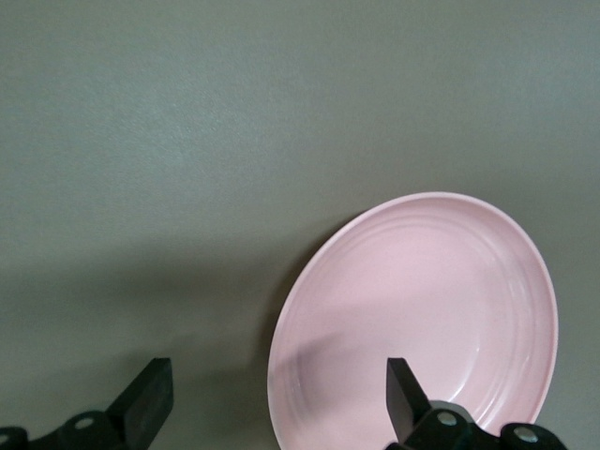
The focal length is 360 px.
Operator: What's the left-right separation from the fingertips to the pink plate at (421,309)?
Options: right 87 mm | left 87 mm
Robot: right 87 mm
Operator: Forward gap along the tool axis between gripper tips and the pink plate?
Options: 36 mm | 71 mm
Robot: 71 mm
